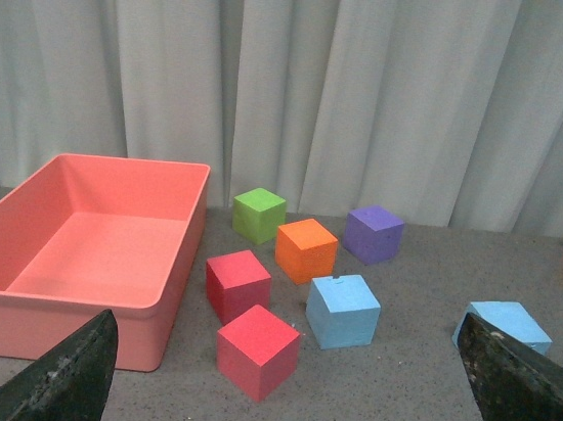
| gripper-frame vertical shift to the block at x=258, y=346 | 21 cm down |
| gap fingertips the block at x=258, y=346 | 30 cm |
